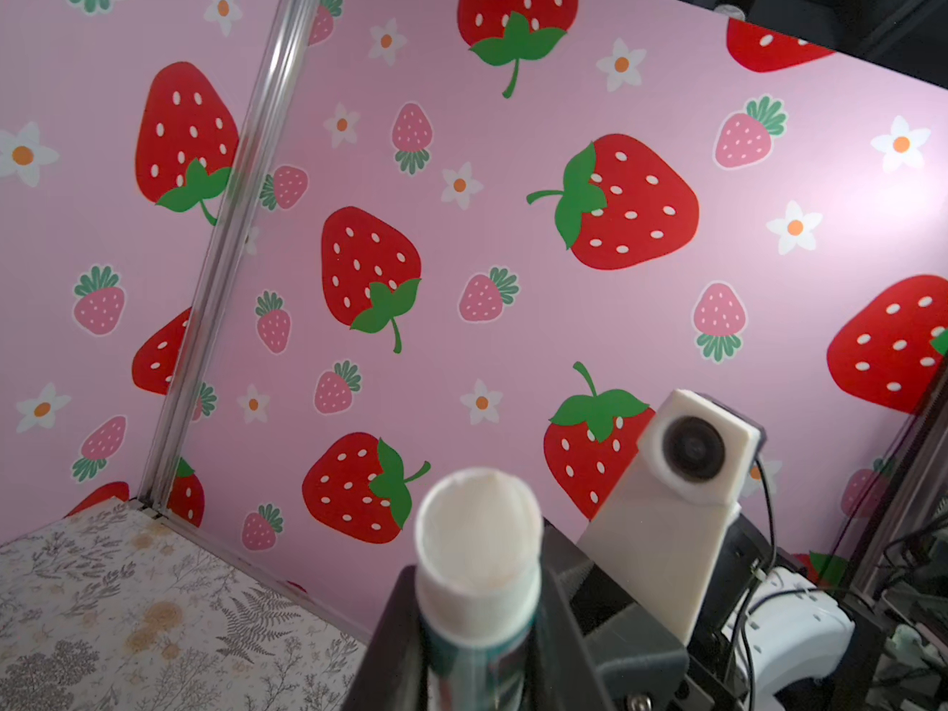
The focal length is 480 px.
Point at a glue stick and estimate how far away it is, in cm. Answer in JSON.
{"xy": [479, 525], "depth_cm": 6.5}
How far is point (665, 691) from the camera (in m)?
0.14
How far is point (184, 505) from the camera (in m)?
0.83
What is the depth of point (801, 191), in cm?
61.0
